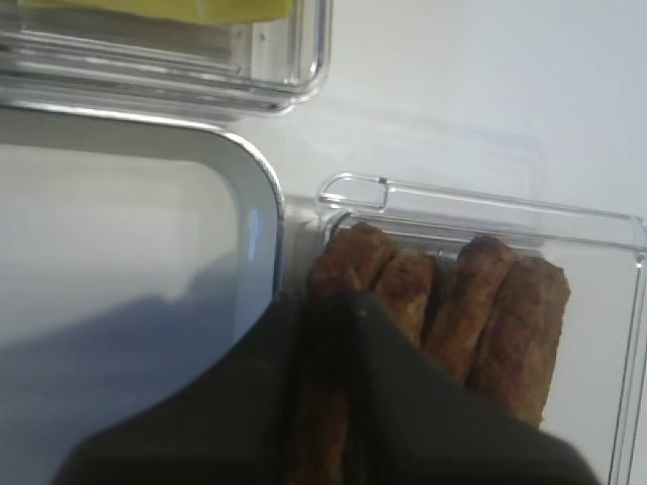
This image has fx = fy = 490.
* **depth of pixel (x=59, y=273):** 16.3 cm
* **range to pixel (x=223, y=187):** 17.8 cm
* **lens-to-pixel (x=282, y=55) distance:** 18.3 cm
* **camera range to pixel (x=84, y=379):** 16.6 cm
* **pixel (x=249, y=414) depth (from camera):** 6.5 cm
* **range to pixel (x=139, y=359):** 17.2 cm
* **pixel (x=195, y=423) camera distance:** 6.2 cm
